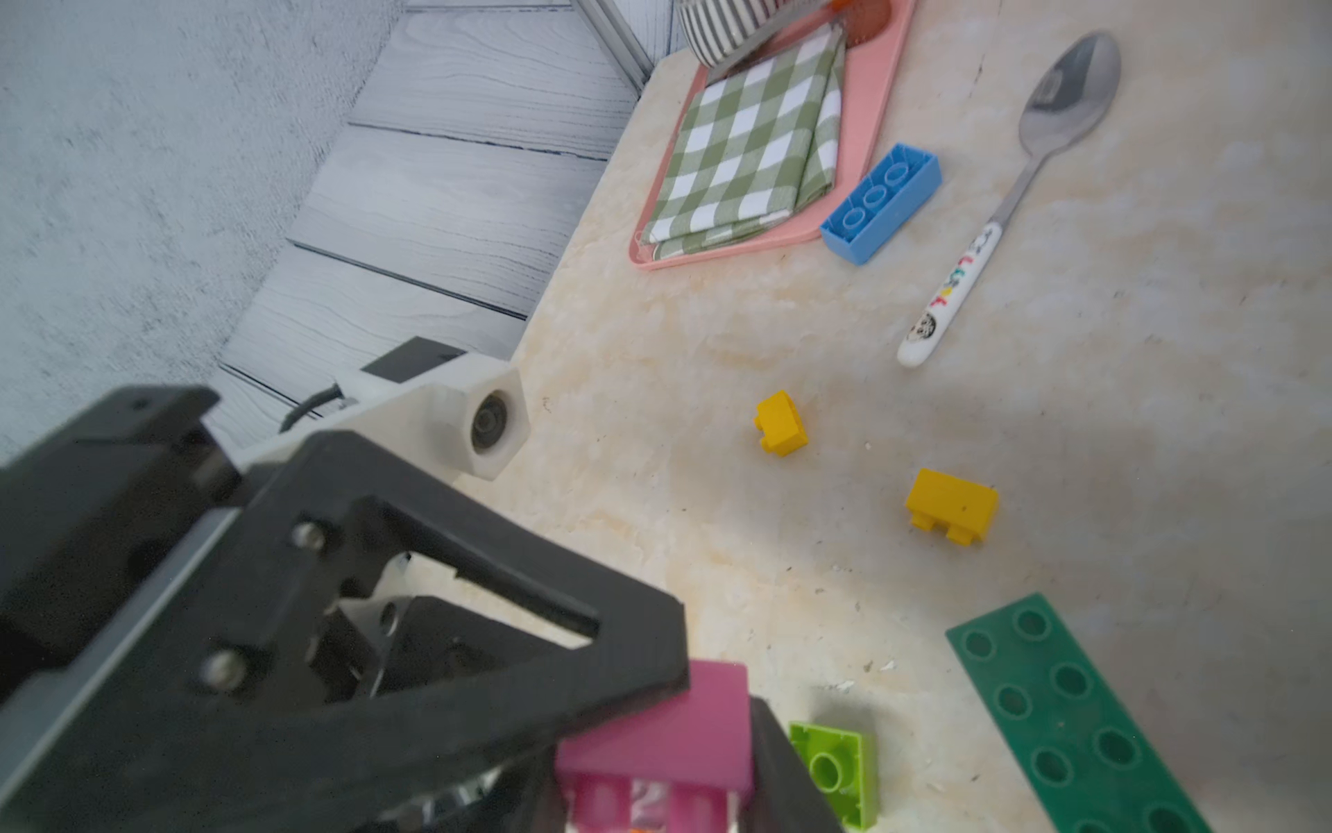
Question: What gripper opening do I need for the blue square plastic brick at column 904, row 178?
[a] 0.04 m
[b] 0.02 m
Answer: a

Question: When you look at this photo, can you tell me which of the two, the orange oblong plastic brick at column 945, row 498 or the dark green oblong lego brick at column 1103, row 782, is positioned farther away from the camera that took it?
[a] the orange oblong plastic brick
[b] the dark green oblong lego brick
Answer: a

